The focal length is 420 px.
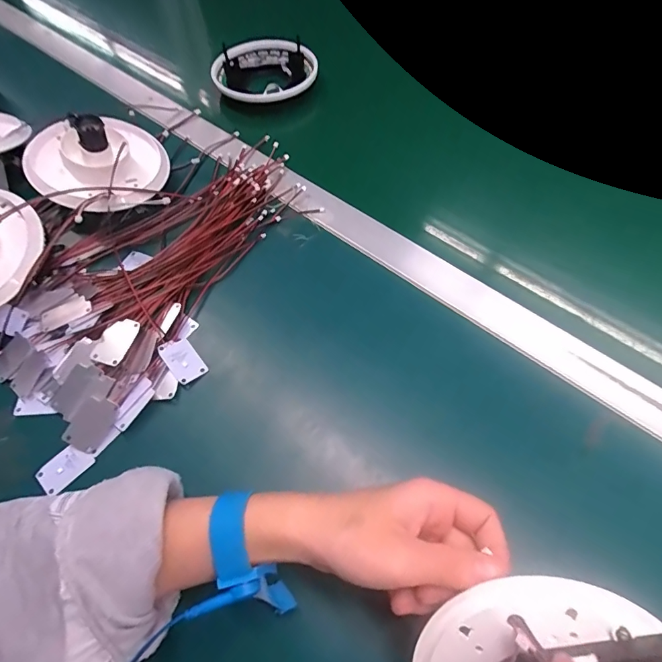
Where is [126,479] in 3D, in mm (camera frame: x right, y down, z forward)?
(-119, 87, 247)

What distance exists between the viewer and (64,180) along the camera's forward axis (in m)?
0.409

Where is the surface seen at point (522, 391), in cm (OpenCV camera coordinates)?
(15.9, 5.0, 35.2)

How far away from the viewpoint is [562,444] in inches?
13.42

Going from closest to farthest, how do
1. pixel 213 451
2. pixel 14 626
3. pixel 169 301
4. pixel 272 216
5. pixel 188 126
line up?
pixel 14 626
pixel 213 451
pixel 169 301
pixel 272 216
pixel 188 126

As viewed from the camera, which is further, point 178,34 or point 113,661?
point 178,34

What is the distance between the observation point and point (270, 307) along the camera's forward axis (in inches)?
14.78

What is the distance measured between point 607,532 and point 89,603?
1.145 feet

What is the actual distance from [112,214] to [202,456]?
0.833 ft

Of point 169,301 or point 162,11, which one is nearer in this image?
point 169,301

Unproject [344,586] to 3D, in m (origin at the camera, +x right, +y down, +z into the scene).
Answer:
(0.009, 0.163, 0.271)

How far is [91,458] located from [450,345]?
0.298 metres

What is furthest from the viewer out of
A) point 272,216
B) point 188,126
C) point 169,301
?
point 188,126

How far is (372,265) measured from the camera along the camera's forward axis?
16.03 inches

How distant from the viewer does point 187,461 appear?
314 millimetres

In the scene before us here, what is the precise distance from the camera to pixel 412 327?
0.380 meters

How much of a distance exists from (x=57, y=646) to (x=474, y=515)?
0.725 feet

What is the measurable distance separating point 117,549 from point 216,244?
0.886ft

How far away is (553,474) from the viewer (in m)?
0.340

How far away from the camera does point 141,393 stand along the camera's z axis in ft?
1.078

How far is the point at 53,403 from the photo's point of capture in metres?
0.327

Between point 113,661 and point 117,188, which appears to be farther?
point 117,188

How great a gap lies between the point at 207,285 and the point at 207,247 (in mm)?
39
